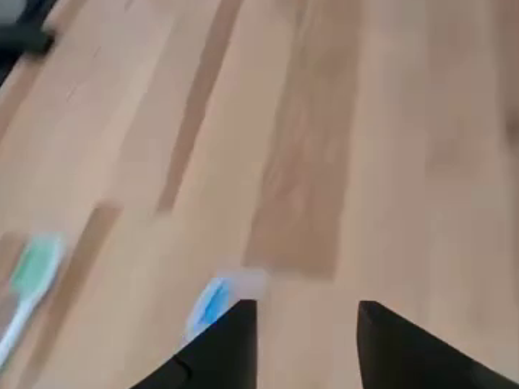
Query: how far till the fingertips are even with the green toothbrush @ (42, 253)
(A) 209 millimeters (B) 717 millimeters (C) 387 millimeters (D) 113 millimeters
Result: (D) 113 millimeters
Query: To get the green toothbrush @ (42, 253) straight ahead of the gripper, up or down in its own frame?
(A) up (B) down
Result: (B) down
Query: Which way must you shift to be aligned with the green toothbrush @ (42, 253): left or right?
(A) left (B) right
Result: (A) left
